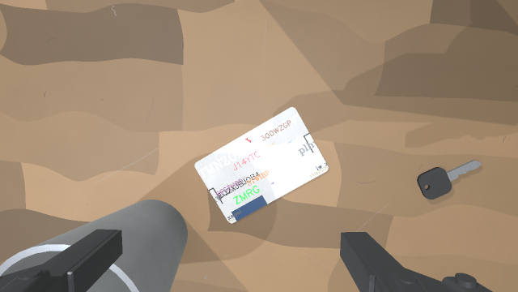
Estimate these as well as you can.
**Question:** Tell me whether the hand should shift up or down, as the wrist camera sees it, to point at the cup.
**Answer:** down

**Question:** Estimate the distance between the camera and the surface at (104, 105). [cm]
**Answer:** approximately 21.8 centimeters

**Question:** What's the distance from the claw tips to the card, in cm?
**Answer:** approximately 11.0 centimeters

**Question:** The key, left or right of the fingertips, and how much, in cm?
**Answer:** right: 14.3 centimeters

